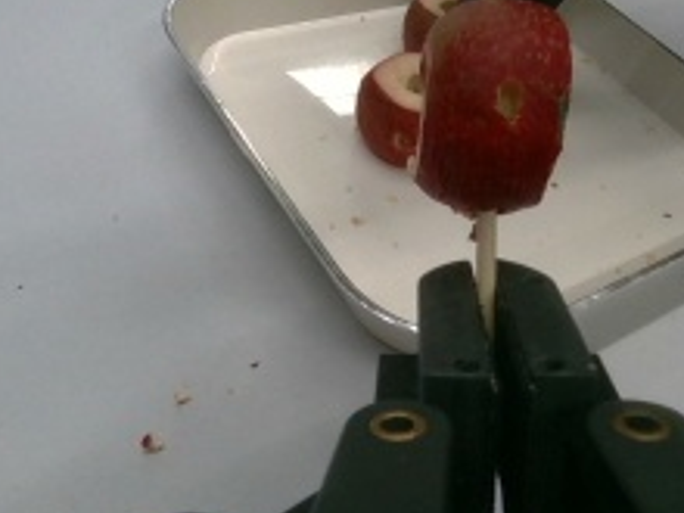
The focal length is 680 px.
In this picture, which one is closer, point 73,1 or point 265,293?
point 265,293

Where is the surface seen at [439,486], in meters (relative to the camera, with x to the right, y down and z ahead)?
(0.009, 0.021, 0.060)

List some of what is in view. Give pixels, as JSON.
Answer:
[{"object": "skewer", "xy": [489, 237]}]

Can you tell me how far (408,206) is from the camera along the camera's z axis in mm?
179

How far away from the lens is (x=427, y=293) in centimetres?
9.4

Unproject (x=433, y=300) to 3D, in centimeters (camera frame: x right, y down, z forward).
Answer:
(1.3, 0.6, 9.2)

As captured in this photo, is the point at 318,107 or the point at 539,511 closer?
the point at 539,511

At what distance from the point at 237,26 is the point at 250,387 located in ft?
0.424

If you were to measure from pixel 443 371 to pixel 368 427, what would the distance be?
0.012 meters

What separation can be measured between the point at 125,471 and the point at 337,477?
79 mm

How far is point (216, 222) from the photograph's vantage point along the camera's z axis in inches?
6.77

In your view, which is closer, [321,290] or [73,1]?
[321,290]

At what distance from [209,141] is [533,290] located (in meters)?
0.124

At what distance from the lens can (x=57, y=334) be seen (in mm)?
147

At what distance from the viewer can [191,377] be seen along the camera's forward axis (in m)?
0.142

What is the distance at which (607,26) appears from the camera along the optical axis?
23.4 cm

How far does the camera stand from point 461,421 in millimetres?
75

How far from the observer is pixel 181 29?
0.203m
